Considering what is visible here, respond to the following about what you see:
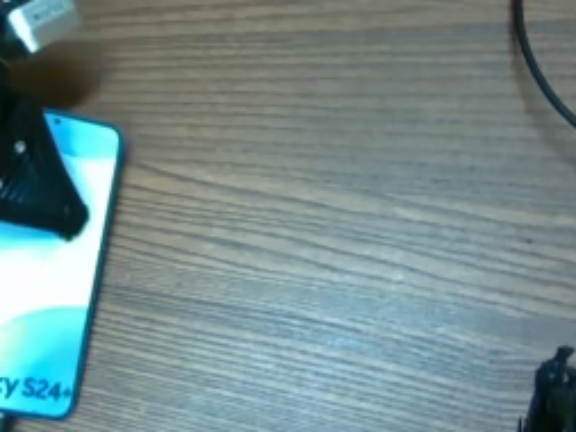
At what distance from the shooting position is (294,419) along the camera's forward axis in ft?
1.239

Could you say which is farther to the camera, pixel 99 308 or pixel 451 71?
pixel 451 71

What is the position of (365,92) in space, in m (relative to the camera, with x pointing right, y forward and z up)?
(0.043, 0.428, 0.071)

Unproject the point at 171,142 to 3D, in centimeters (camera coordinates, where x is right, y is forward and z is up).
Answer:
(-6.7, 42.0, 4.3)

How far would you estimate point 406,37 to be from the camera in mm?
438

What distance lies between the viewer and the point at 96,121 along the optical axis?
40.7 cm

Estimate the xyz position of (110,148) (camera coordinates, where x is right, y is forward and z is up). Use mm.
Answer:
(-99, 402, 37)

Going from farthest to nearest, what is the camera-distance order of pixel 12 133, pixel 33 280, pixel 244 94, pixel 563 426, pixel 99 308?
pixel 244 94 > pixel 99 308 > pixel 33 280 > pixel 12 133 > pixel 563 426

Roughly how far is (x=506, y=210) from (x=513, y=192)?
0.011 metres

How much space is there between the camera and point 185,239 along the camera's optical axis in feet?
1.324

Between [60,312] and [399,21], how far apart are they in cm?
25.4

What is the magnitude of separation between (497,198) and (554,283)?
0.049 meters

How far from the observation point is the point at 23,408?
1.182 feet

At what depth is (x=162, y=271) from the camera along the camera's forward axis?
39.9 cm

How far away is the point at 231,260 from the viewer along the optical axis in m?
0.401

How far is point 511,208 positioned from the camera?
1.336 feet

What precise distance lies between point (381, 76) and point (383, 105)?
0.019 m

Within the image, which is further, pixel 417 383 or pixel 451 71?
pixel 451 71

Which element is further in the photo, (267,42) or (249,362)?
(267,42)

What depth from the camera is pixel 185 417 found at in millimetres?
378

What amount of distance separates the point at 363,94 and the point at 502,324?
141 mm

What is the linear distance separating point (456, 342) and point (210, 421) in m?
0.127

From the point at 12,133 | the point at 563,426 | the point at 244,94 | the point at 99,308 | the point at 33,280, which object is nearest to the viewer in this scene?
the point at 563,426
